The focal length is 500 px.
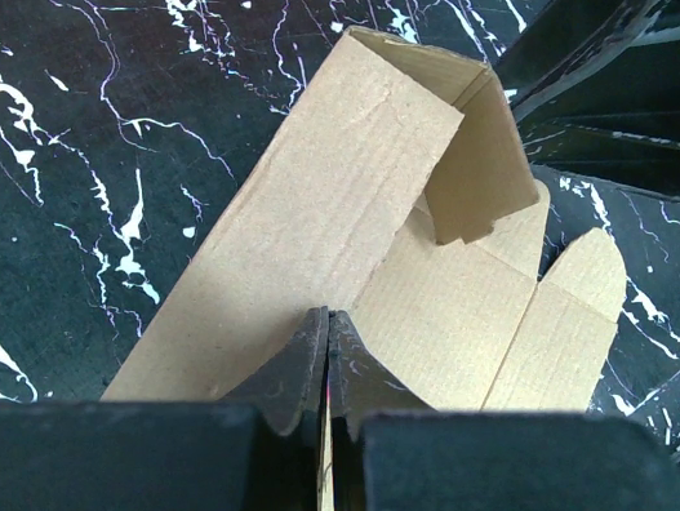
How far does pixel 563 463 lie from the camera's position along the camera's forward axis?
0.03 meters

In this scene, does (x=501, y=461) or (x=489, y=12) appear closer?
(x=501, y=461)

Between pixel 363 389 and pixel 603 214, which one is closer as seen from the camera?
pixel 363 389

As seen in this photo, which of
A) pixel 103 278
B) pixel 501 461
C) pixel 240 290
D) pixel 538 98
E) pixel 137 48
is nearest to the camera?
pixel 501 461

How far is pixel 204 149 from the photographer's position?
245 mm

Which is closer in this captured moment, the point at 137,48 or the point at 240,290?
the point at 240,290

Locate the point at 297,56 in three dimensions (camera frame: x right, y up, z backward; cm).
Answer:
(-2.3, 10.5, -26.3)

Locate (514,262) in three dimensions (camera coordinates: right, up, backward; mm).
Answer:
(89, -4, -257)

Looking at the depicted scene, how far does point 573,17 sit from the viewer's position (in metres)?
0.20

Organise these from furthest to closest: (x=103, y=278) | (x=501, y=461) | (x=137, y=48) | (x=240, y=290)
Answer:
(x=137, y=48), (x=103, y=278), (x=240, y=290), (x=501, y=461)

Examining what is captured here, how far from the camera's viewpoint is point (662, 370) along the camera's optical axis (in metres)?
0.27

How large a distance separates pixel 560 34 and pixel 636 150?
0.06 m

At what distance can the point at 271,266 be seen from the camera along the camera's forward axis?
0.15m

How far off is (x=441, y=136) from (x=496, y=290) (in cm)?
11.0

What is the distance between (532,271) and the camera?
10.18 inches

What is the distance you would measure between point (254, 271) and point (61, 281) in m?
0.12

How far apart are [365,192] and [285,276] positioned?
0.122 feet

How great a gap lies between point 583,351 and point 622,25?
0.554ft

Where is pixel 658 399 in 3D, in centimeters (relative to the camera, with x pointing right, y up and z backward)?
(17.0, -7.7, -26.7)

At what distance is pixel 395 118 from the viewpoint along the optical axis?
6.56 inches

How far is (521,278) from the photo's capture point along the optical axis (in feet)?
0.84

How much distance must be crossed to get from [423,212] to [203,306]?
0.14 m

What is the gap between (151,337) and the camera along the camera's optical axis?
0.458 ft
